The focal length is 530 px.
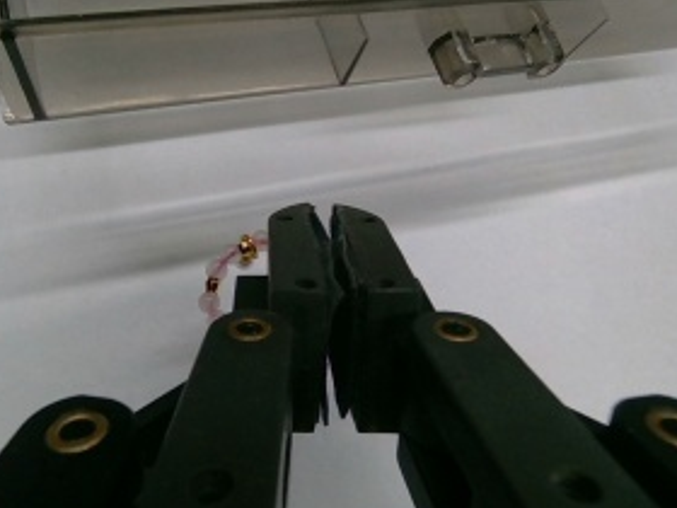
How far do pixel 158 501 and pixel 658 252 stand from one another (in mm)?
190

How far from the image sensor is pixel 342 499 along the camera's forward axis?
0.127 meters

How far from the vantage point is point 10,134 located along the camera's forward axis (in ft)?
0.455

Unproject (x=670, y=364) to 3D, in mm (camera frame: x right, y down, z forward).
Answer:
(102, 34, 173)

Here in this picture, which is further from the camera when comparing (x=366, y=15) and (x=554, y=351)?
(x=554, y=351)

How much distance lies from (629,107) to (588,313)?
0.303ft

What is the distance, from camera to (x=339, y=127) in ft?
0.563

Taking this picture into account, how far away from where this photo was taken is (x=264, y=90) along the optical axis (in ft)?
0.420

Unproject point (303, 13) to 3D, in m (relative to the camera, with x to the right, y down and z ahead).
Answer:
(-0.007, -0.048, 0.103)

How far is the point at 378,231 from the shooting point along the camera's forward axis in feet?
0.330

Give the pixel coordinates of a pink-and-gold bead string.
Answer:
(221,276)

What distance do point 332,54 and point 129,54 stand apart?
46 millimetres

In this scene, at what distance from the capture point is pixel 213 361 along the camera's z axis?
67mm

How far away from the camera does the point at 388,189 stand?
0.550 ft

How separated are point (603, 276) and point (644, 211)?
3.5 centimetres

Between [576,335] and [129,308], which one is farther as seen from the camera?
[576,335]

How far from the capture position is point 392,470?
0.437 ft

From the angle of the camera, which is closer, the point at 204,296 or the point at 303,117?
the point at 204,296
